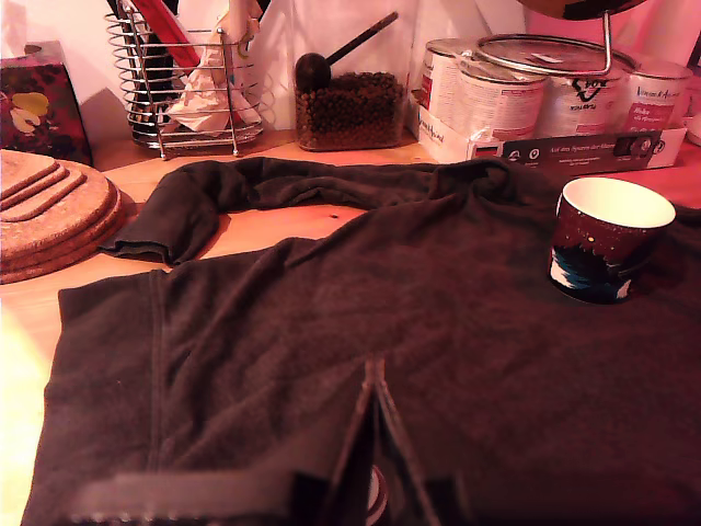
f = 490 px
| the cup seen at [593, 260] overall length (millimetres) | 107 |
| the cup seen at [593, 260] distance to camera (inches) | 15 |
